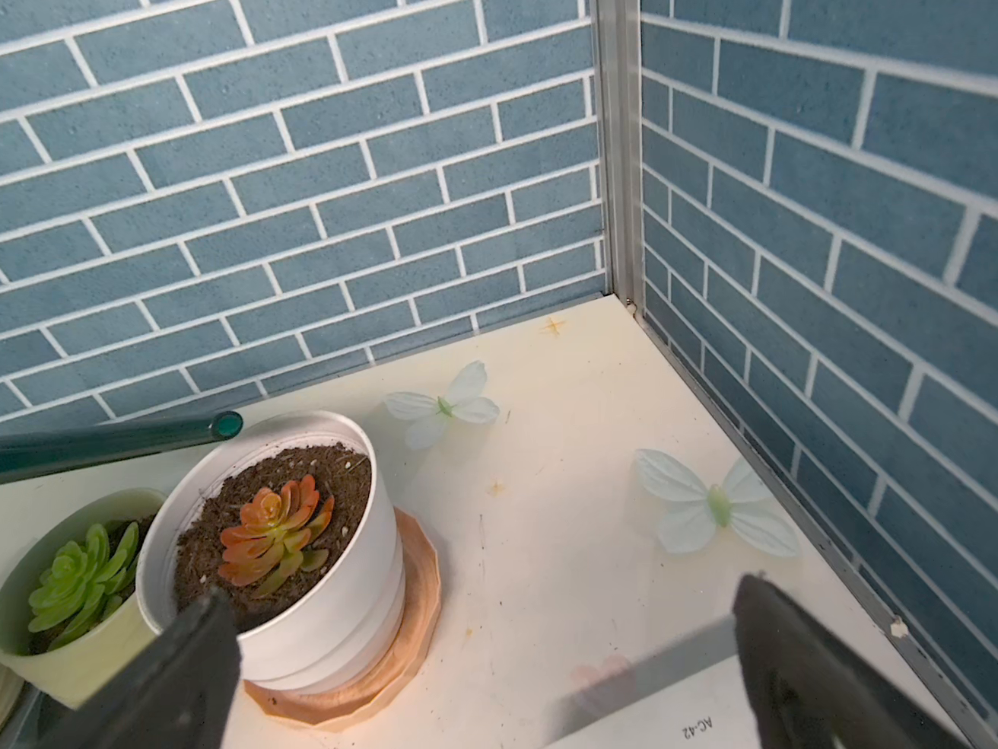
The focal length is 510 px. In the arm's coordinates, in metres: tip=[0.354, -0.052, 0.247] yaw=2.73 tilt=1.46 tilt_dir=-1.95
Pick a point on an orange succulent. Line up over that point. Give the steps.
Orange succulent: at (278, 537)
Going straight down, the gripper lands: below the image
Gap right in the image ≈ -0.138 m
Gap up in the image ≈ 0.120 m
Image right, in the arm's axes = (cos(yaw), sin(yaw)) = (cos(2.73), sin(2.73)) = (-0.916, 0.400)
Image up, in the arm's axes = (-sin(yaw), cos(yaw)) = (-0.400, -0.916)
Move = gap right × image right + gap up × image up = -0.138 × (-0.916, 0.400) + 0.120 × (-0.400, -0.916) = (0.078, -0.165) m
Target = tip + move = (0.354, -0.052) + (0.078, -0.165) = (0.432, -0.217) m
Distance to move = √(0.078² + (-0.165)²) = 0.183 m
Already lined up (within 0.02 m)? 0.183 ≥ 0.02, so no
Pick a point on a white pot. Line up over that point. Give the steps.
White pot: at (337, 599)
Going straight down, the gripper lands: below the image
Gap right in the image ≈ -0.097 m
Gap up in the image ≈ 0.085 m
Image right, in the arm's axes = (cos(yaw), sin(yaw)) = (cos(2.73), sin(2.73)) = (-0.916, 0.400)
Image up, in the arm's axes = (-sin(yaw), cos(yaw)) = (-0.400, -0.916)
Move = gap right × image right + gap up × image up = -0.097 × (-0.916, 0.400) + 0.085 × (-0.400, -0.916) = (0.055, -0.117) m
Target = tip + move = (0.354, -0.052) + (0.055, -0.117) = (0.409, -0.169) m
Distance to move = √(0.055² + (-0.117)²) = 0.129 m
Already lined up (within 0.02 m)? 0.129 ≥ 0.02, so no
